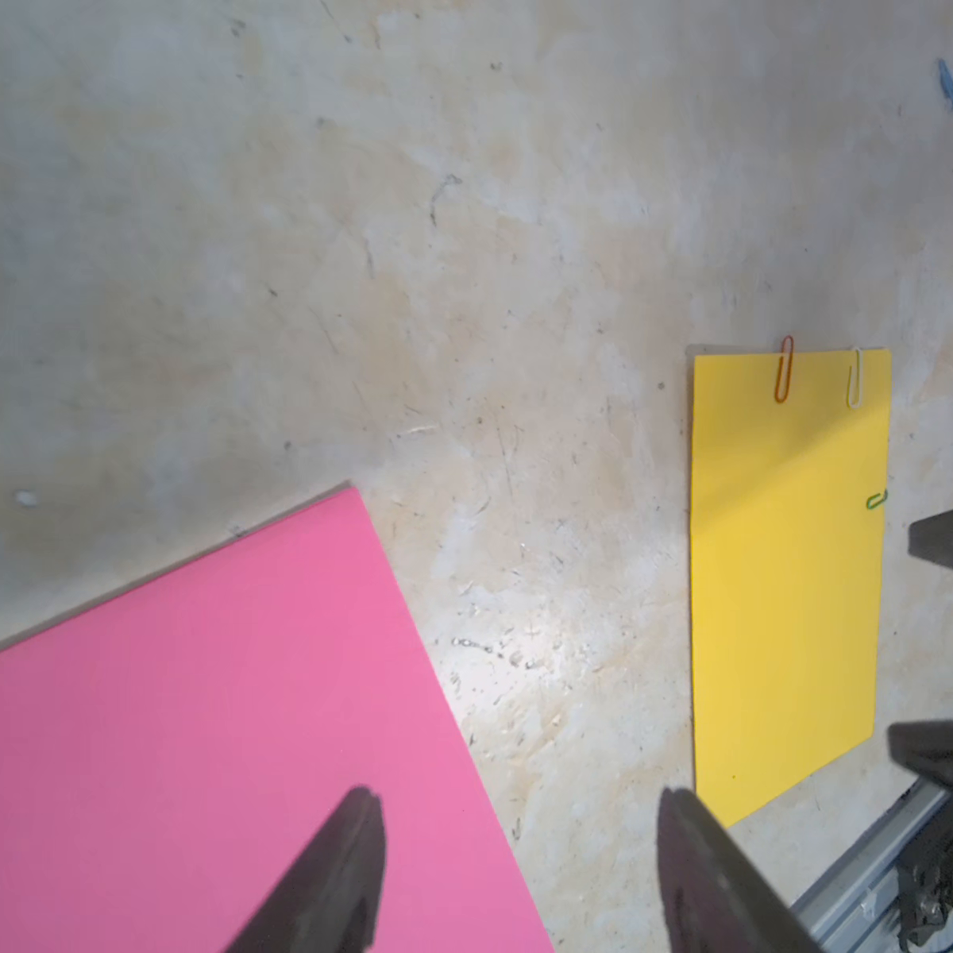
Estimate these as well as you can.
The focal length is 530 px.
The separation between the fingertips and the red paperclip at x=785, y=352 measures 222 mm.
